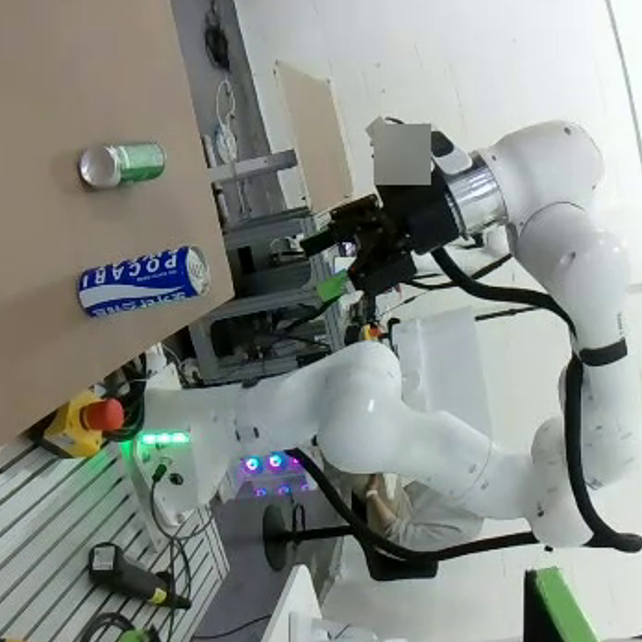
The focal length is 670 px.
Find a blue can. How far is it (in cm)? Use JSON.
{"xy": [174, 274], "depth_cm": 64.5}
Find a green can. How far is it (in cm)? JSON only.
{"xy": [104, 163], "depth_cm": 68.9}
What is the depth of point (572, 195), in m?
0.658
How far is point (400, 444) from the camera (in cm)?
87.7
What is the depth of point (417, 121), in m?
4.183
